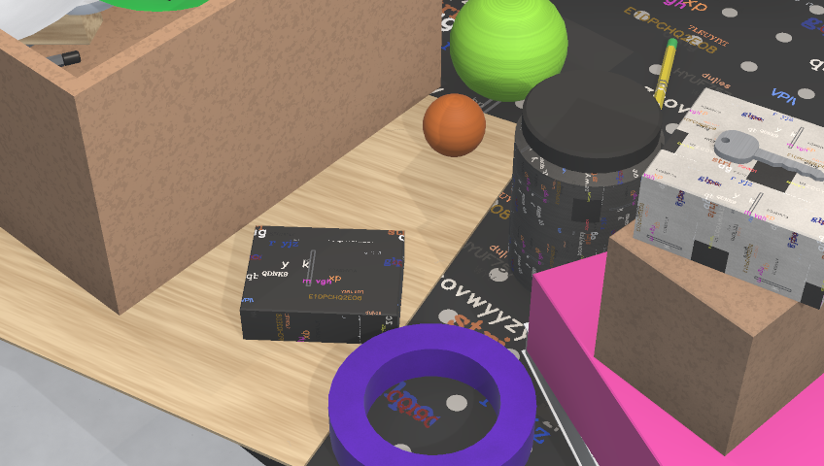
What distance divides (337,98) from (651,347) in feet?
1.094

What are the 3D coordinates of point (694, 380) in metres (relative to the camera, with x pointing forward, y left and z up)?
(0.687, -0.134, -0.070)

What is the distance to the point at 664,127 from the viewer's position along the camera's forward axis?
1.016m

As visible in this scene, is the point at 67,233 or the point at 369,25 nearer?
the point at 67,233

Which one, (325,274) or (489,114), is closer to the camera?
(325,274)

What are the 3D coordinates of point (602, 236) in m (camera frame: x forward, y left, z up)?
(0.842, -0.111, -0.002)

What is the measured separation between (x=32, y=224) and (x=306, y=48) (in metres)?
0.202

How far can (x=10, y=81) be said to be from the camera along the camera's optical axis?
2.657ft

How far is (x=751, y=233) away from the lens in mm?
642

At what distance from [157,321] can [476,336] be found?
0.643 ft

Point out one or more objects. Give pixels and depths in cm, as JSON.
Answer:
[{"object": "key", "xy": [750, 150], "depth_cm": 66.1}, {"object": "ball", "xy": [454, 125], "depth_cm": 95.9}]

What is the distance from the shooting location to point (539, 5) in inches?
39.23

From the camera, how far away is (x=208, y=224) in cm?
91.0

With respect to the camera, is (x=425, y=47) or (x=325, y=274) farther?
(x=425, y=47)

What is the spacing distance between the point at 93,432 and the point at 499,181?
0.847m

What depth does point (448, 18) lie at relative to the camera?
1.109m

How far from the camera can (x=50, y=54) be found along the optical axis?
3.505 feet

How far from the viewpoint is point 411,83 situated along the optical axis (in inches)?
39.92
